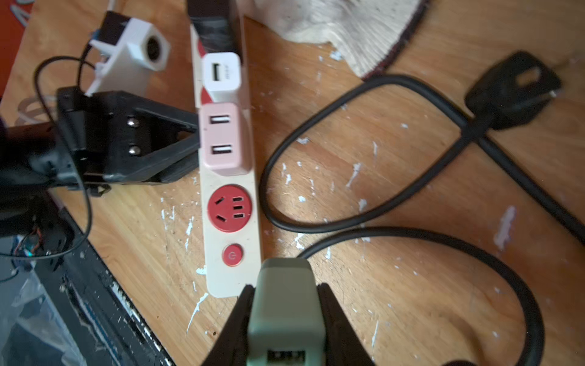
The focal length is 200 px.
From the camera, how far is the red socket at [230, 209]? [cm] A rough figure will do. 17
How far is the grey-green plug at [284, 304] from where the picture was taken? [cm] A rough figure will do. 7
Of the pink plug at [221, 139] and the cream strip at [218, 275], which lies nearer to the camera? pink plug
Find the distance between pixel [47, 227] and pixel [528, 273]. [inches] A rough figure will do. 21
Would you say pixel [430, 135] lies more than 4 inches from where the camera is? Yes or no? Yes.
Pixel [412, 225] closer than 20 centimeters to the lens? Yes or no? Yes.
